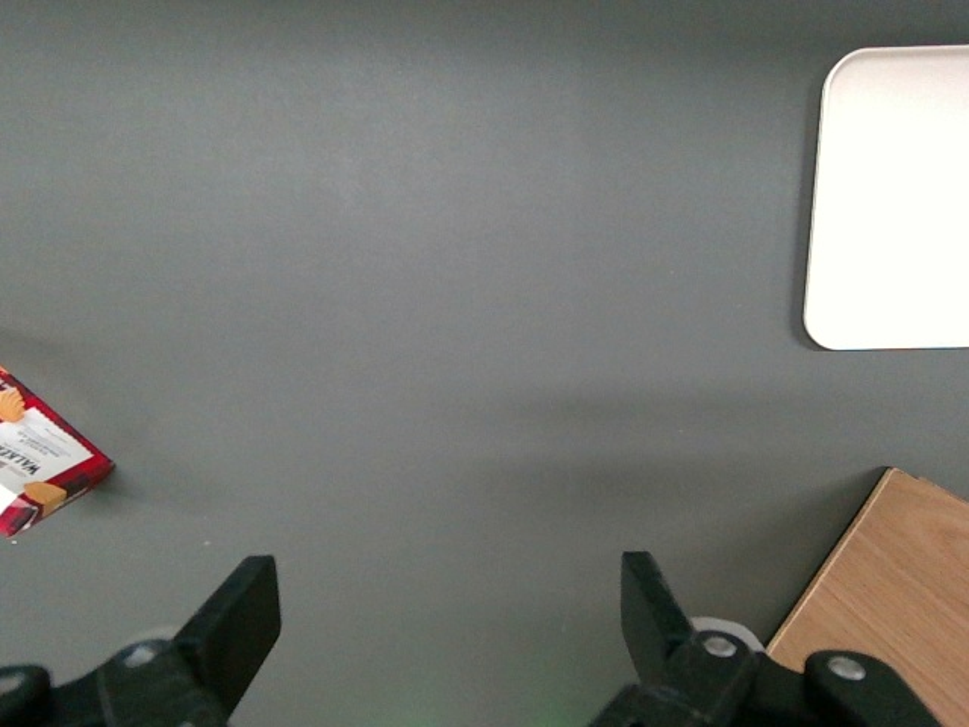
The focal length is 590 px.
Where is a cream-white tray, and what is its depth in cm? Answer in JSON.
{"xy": [894, 199], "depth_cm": 53.7}
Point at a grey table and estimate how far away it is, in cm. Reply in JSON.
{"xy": [454, 274], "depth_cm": 55.8}
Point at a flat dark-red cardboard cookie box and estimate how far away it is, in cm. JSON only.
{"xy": [38, 467], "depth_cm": 53.6}
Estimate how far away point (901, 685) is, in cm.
9.3
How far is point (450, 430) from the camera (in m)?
0.591
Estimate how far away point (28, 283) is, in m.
0.563
